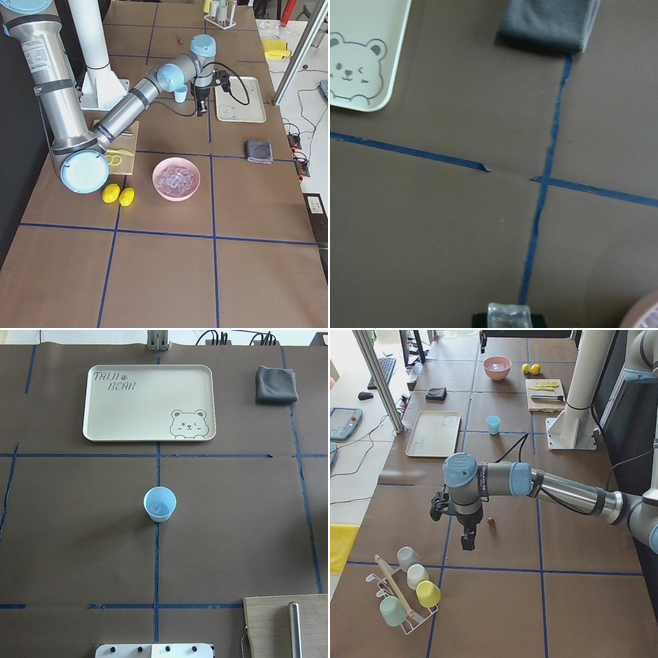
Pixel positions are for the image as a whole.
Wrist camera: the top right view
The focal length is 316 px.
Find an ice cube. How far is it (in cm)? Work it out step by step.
Location: (509, 317)
Edge pixels: (487, 315), (530, 315)
Apparent size = 530 - 487 = 43 px
True size ≈ 2.0 cm
Depth = focal length * true size / apparent size = 316 * 2.0 / 43 = 14.7 cm
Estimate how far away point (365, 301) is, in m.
0.435
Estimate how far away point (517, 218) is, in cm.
42.2
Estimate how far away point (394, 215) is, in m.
0.441
